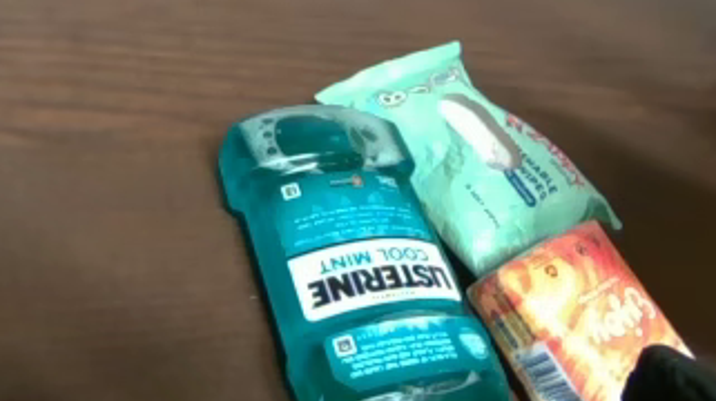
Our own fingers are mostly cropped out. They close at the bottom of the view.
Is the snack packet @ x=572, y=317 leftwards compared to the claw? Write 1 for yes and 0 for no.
0
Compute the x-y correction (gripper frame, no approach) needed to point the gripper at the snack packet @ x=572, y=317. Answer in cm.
right by 9.9 cm and down by 8.7 cm
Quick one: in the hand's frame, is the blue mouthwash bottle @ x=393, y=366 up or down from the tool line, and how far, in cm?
down by 8.2 cm
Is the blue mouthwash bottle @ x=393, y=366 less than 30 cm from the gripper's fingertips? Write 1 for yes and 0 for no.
1
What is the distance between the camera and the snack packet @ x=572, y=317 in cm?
23.7 cm
